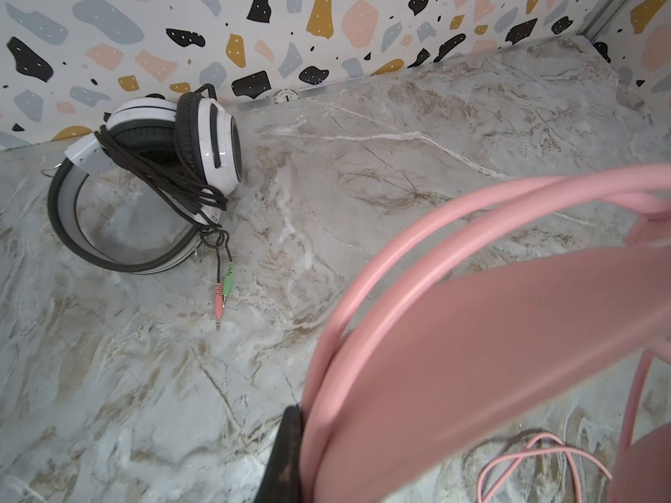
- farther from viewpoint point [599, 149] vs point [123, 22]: point [599, 149]
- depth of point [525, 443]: 30 cm
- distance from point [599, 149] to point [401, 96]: 31 cm
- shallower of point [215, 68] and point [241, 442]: point [241, 442]
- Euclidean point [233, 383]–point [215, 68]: 38 cm
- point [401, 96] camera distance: 46 cm
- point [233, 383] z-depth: 28 cm
